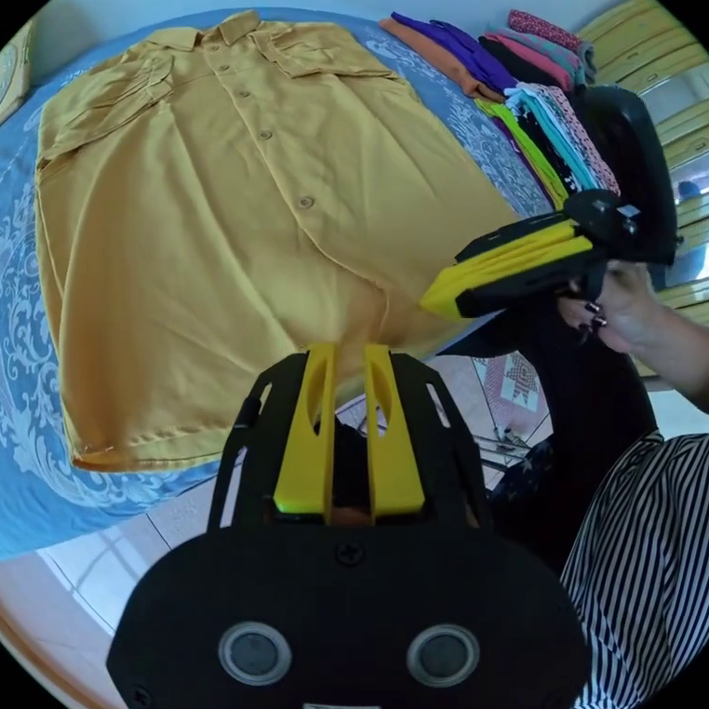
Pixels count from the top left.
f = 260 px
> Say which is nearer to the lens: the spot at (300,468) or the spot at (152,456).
Should be the spot at (300,468).
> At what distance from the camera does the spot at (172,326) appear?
I'd estimate 0.220 metres.
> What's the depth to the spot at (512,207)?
Approximately 0.447 metres.
